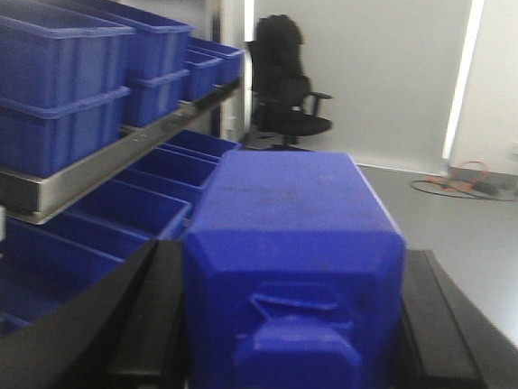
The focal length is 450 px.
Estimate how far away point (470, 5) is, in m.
4.026
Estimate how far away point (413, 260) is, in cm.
10.3
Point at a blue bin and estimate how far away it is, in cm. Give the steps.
Location: (293, 249)
Edge pixels: (184, 282), (400, 285)
Apparent size = sqrt((400 - 184)^2 + (285 - 282)^2) = 216 px
Actual size ≈ 4.0 cm
Depth = focal length * actual size / apparent size = 450 * 4.0 / 216 = 8.3 cm
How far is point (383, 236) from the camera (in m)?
0.083
